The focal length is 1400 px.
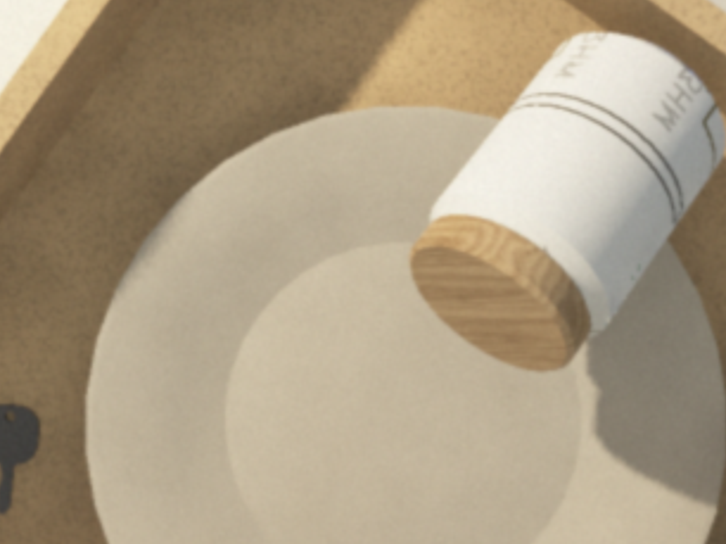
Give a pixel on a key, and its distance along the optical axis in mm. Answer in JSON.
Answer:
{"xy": [8, 445], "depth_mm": 562}

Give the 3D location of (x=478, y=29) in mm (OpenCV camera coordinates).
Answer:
(47, -98, 568)

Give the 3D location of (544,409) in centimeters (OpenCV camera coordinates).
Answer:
(7.3, 5.5, 56.6)

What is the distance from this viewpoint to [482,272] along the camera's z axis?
0.457m

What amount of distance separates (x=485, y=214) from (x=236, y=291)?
0.136 meters

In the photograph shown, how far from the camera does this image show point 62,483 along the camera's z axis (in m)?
0.566

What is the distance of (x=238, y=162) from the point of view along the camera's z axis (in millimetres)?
543

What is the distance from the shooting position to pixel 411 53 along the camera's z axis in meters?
0.568

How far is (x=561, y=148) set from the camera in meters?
0.465

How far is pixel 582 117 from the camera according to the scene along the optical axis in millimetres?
472

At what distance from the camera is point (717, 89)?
0.544 meters

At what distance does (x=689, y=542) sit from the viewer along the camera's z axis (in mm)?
549
